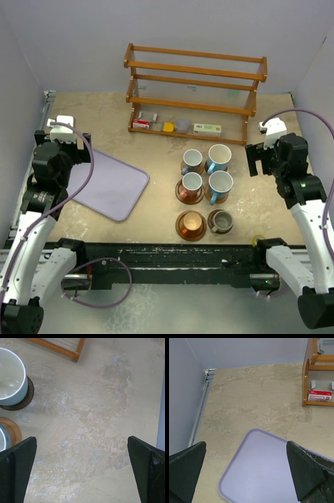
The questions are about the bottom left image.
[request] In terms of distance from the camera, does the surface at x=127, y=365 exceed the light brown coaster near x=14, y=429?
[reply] Yep.
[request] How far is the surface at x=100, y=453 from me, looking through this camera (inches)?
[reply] It's roughly 14.8 in from the lens.
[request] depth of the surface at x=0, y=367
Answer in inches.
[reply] The depth is 10.9 in.
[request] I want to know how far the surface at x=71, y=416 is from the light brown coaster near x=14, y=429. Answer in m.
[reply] It's about 0.127 m.
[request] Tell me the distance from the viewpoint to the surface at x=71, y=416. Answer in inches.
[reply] The camera is 14.4 in from the surface at x=71, y=416.
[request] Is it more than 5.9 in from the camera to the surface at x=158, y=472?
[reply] Nope.
